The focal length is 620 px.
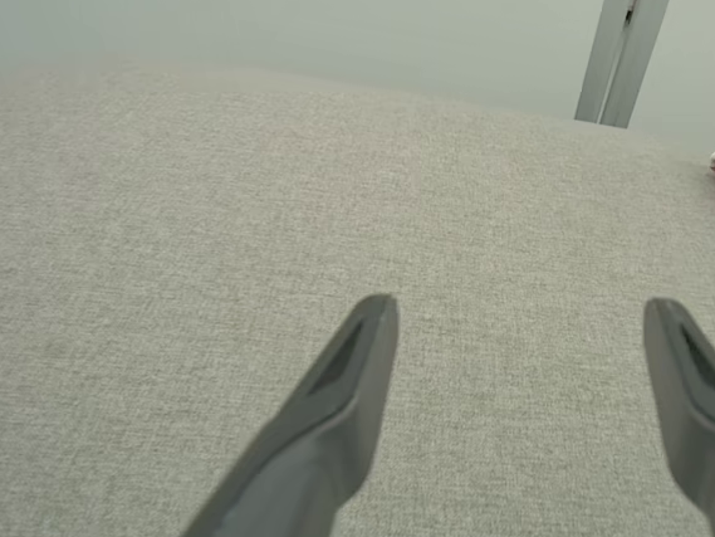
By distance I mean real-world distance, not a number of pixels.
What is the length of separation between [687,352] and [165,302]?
0.221 meters

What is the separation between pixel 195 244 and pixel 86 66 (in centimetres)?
26.2

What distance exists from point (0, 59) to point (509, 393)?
0.893 m

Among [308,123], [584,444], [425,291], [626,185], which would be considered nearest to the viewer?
[584,444]

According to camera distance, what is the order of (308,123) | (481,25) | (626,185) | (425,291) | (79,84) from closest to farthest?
1. (425,291)
2. (626,185)
3. (308,123)
4. (79,84)
5. (481,25)

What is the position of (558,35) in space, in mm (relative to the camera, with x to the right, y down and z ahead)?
(249, -294, 733)

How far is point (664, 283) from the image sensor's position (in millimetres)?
281

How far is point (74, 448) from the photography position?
21.5 centimetres

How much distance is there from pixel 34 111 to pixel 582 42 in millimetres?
600

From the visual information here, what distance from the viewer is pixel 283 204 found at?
1.063ft

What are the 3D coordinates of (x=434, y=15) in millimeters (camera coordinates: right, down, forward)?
(95, -312, 753)

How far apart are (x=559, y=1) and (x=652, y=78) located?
6.32 inches

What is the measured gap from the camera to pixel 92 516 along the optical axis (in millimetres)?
198

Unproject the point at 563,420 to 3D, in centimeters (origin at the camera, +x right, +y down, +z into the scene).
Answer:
(7.7, 5.7, 21.8)

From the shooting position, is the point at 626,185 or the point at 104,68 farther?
the point at 104,68

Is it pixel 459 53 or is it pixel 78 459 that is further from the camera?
pixel 459 53

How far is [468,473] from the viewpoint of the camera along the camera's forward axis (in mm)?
204

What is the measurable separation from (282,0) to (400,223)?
56.5cm

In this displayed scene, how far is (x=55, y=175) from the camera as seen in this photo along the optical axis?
34.3 centimetres

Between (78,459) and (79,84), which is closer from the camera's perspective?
(78,459)

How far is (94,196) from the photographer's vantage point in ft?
1.075

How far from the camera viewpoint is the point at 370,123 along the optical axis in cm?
41.6

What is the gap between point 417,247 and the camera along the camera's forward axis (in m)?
0.298
